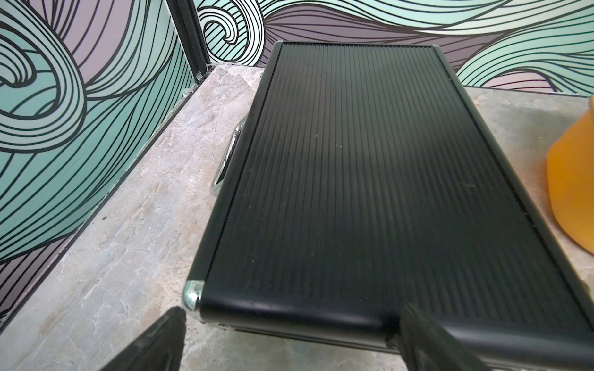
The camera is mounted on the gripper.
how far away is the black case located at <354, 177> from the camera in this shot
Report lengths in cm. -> Approx. 15.0 cm
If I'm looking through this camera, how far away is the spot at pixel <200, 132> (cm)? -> Approx. 27.8 cm
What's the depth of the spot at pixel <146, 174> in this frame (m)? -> Approx. 0.237 m
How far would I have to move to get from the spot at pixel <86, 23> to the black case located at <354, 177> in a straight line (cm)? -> Approx. 33.1 cm
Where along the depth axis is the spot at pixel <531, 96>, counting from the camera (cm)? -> Approx. 32.2 cm
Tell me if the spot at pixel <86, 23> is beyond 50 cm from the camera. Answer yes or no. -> No
